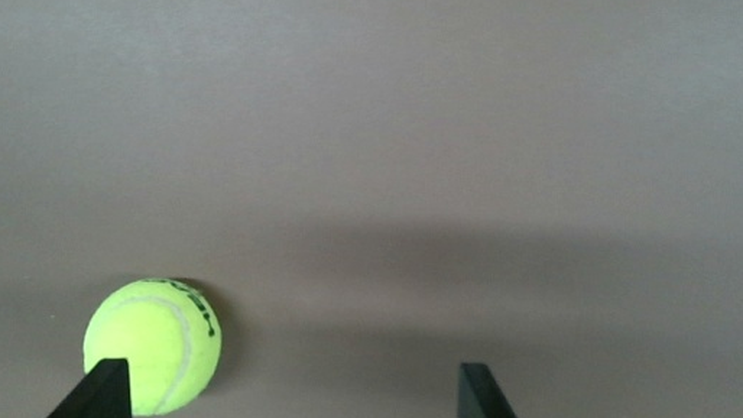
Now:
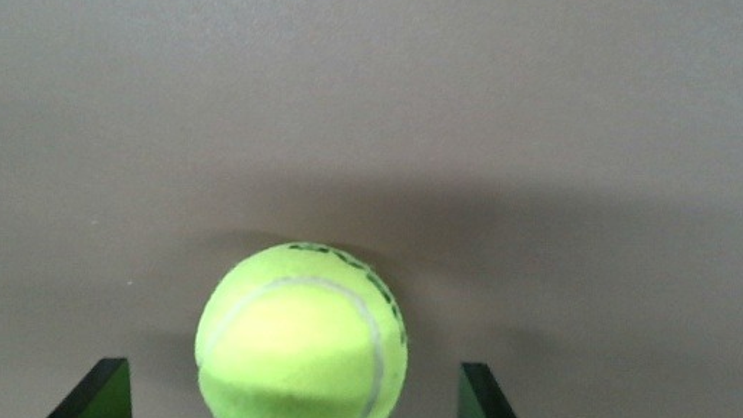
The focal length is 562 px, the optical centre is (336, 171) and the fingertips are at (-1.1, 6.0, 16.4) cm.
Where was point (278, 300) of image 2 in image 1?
[125, 311]
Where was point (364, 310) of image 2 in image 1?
[180, 314]
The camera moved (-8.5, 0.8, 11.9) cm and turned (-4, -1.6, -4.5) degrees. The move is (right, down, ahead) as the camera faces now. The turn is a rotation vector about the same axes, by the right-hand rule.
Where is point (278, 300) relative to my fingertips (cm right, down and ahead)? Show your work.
Match in image 1: (125, 311)
Lens distortion: small
Corrected for the turn = (125, 311) rotated by (4, 1.6, 4.5) degrees = (137, 253)
Shift in x = 137 − 278 = -141 px
Pixels from centre = 137 − 336 = -199 px
Depth = (focal length × move right − pixels from centre × move ahead) / shift = (562 × (-8.5) − (-199) × 11.9) / (-141) = (-4777 − (-2368.1)) / (-141) = -2408.9 / (-141) = 17.1 cm
Right of the camera = (x − centre x) × depth / focal length = (278 − 336) × 17.1 / 562 = -1.8 cm
Down from the camera = (y − centre y) × depth / focal length = (300 − 171) × 17.1 / 562 = 3.9 cm
From the fingertips = (right, down, depth) − fingertips = (-1.8, 3.9, 17.1) − (-1.1, 6.0, 16.4) = (-0.7, -2.1, 0.7) cm
Is that point where the fingertips would close? no
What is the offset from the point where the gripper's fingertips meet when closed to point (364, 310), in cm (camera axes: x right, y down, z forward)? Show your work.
Match in image 1: (180, 314)
Lens distortion: small
Corrected for the turn = (180, 314) rotated by (4, 1.6, 4.5) degrees = (190, 260)
Shift in x = 190 − 364 = -174 px
Pixels from centre = 190 − 336 = -146 px
Depth = (focal length × move right − pixels from centre × move ahead) / shift = (562 × (-8.5) − (-146) × 11.9) / (-174) = (-4777 − (-1737.4)) / (-174) = -3039.6 / (-174) = 17.5 cm
Right of the camera = (x − centre x) × depth / focal length = (364 − 336) × 17.5 / 562 = 0.9 cm
Down from the camera = (y − centre y) × depth / focal length = (310 − 171) × 17.5 / 562 = 4.3 cm
From the fingertips = (right, down, depth) − fingertips = (0.9, 4.3, 17.5) − (-1.1, 6.0, 16.4) = (2.0, -1.7, 1.1) cm
Is that point where the fingertips would close? maybe
